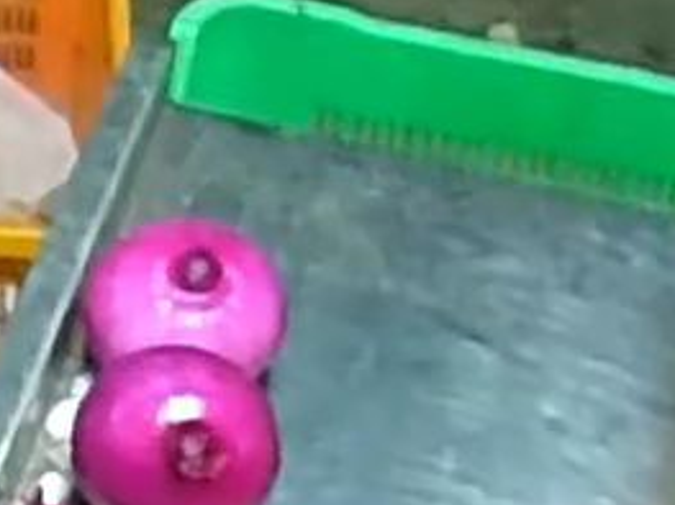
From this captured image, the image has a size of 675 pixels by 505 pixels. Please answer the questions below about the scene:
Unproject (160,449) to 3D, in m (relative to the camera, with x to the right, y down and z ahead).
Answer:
(-0.061, 0.068, 0.679)

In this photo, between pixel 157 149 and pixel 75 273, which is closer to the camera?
pixel 75 273

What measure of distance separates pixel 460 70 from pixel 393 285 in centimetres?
43.5

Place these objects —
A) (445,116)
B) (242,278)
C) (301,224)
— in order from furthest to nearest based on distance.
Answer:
1. (445,116)
2. (301,224)
3. (242,278)

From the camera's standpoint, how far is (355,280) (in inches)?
33.47

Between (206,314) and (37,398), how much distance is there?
0.240ft

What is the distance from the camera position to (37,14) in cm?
169.9

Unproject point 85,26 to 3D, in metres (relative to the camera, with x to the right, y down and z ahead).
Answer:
(-0.221, -0.198, 1.706)

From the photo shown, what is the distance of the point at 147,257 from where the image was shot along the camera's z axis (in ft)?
2.486

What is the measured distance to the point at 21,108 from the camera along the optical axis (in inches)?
68.76

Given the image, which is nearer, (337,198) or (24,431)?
(24,431)

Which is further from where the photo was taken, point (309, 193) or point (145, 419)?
point (309, 193)

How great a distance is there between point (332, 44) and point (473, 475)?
0.517 metres

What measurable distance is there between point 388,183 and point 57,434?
213 millimetres

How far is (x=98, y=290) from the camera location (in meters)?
0.757

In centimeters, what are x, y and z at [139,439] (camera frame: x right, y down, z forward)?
(-6.9, 6.5, 68.2)

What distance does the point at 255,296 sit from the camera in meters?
0.757

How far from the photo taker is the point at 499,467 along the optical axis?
0.789 meters

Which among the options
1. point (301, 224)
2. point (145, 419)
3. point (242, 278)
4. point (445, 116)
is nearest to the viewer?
point (145, 419)

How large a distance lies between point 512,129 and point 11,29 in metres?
0.613

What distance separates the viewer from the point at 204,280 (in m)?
0.747

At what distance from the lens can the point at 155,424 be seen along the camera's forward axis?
68.4cm

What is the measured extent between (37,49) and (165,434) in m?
1.091
